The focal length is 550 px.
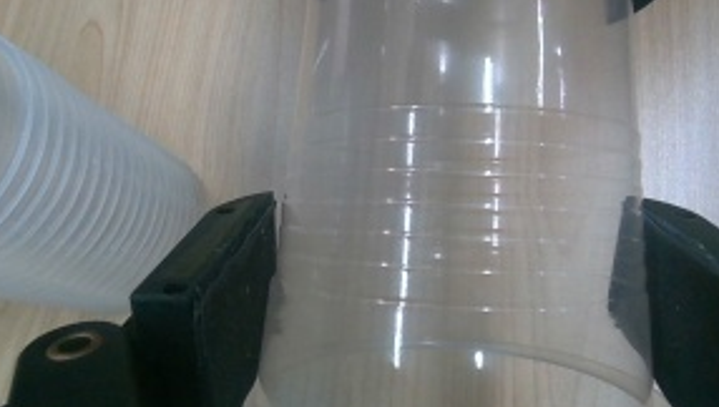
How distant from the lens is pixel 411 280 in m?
0.074

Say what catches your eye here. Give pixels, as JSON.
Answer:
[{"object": "clear plastic cup", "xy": [461, 204]}]

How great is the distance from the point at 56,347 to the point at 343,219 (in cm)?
4.0

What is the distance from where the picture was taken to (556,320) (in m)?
0.071

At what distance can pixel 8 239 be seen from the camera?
0.147 metres

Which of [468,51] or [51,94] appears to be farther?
[51,94]

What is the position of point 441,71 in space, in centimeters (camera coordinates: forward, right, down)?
(7.4, 1.1, -1.8)

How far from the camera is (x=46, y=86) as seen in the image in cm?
15.5

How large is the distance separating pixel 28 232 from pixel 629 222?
146 millimetres

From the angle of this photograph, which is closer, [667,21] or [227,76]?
[667,21]

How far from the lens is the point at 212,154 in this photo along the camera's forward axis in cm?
23.6

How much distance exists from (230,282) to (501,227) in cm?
3.9

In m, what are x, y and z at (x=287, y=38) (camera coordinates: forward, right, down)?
(0.245, -0.031, -0.072)

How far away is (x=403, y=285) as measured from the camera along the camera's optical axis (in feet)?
0.242

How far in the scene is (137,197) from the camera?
0.183 m

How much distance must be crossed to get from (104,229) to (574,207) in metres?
0.145

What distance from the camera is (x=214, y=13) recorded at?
25.9cm
